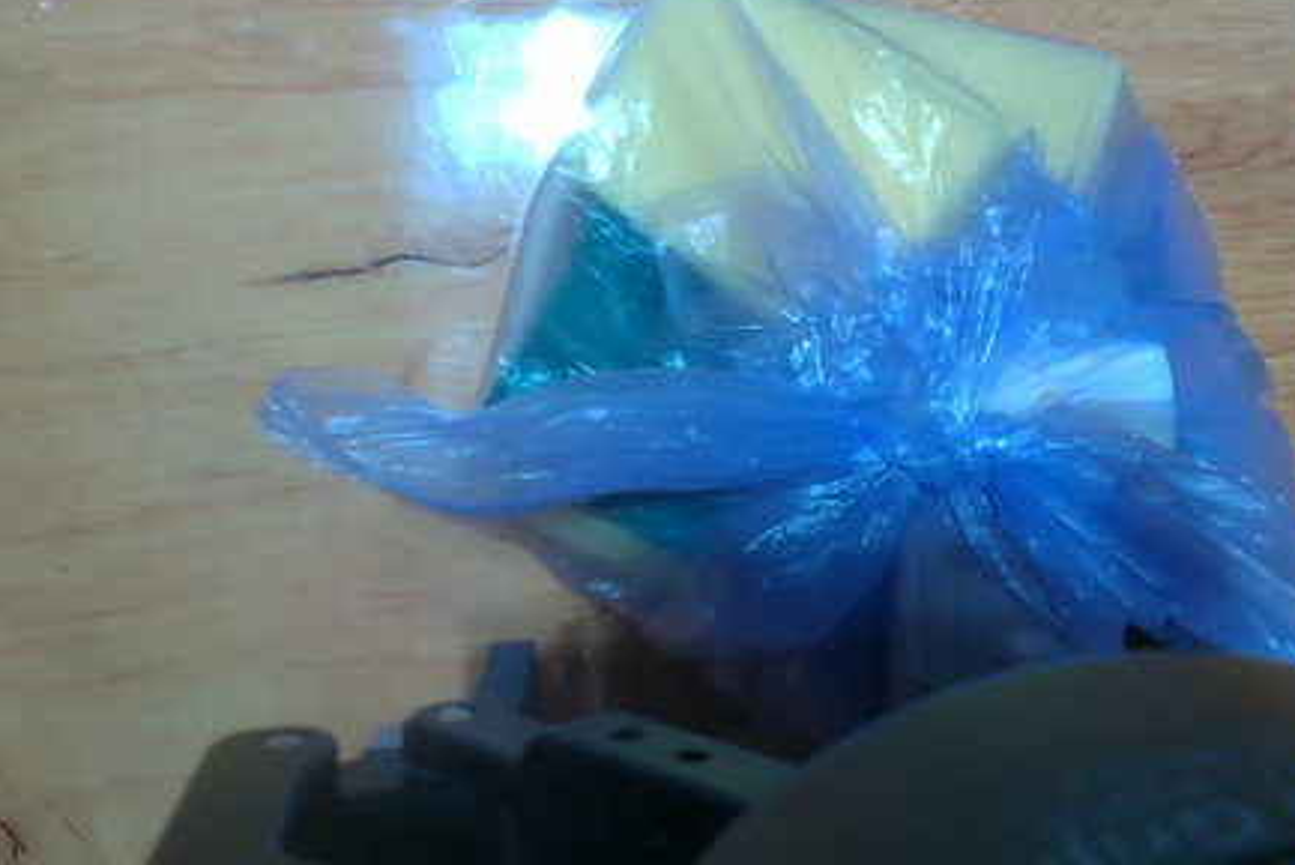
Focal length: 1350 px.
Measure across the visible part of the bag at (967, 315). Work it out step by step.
True size ≈ 19.7 cm
Opposite edges: (744, 702), (1114, 62)
Size in pixels = √((1114 − 744)² + (702 − 62)²) = 739 px
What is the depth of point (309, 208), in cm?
42.8
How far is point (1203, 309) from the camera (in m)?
0.356
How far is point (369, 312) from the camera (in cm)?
42.9
